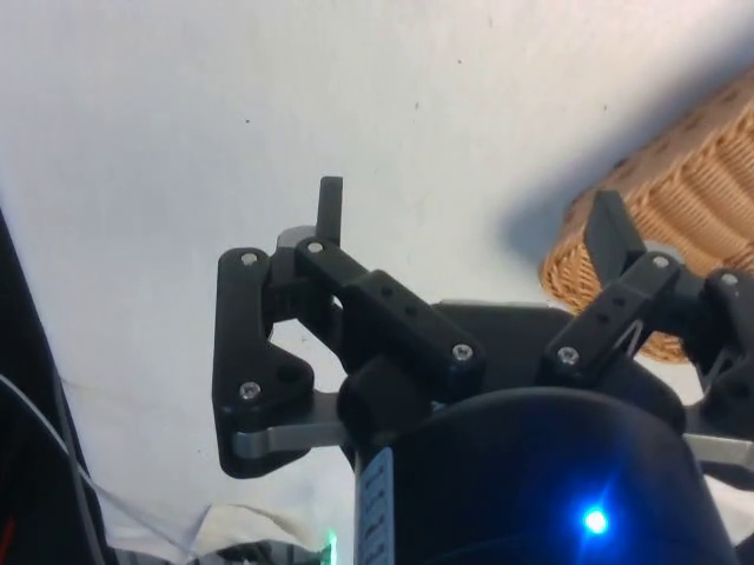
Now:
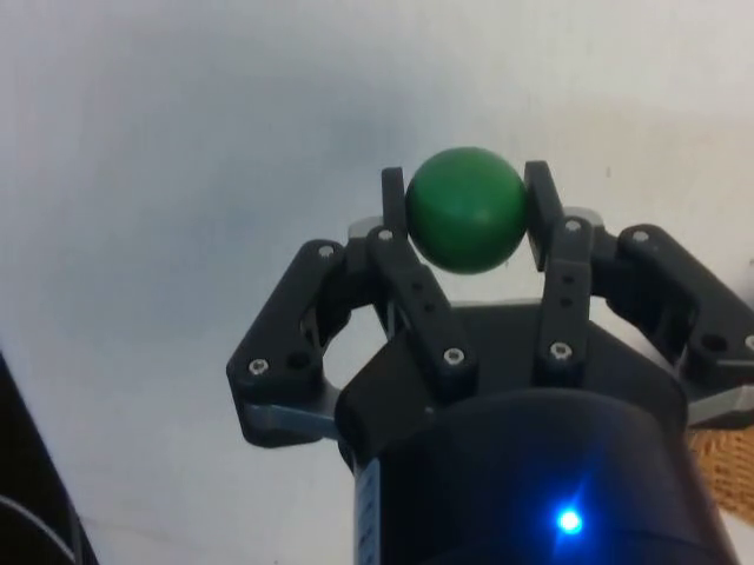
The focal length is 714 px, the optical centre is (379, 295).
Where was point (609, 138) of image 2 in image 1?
out of view
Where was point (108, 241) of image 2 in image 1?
[95, 84]
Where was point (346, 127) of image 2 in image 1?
out of view
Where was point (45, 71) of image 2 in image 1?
out of view
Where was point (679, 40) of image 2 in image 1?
out of view
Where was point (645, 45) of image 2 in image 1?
out of view
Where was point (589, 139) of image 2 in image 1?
out of view
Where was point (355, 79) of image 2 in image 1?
out of view
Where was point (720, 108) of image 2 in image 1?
out of view
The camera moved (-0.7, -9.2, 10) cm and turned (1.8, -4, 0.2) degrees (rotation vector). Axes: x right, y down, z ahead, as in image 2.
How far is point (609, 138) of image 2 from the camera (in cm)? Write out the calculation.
Match in image 1: out of view, so can't triangulate
Estimated depth: about 32.8 cm
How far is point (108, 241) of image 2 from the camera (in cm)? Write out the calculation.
Match in image 1: (95, 84)
Lens distortion: small
Corrected for the turn = (95, 84) rotated by (-1.8, 4, -0.2) degrees = (153, 114)
Shift in y = 114 - 241 = -127 px
Pixels from centre = 114 - 295 = -181 px
Depth = (focal length * move down - pixels from centre * move ahead) / shift = (714 * (-9.2) - (-181) * 10) / (-127) = (-6568.8 - (-1810)) / (-127) = -4758.8 / (-127) = 37.5 cm
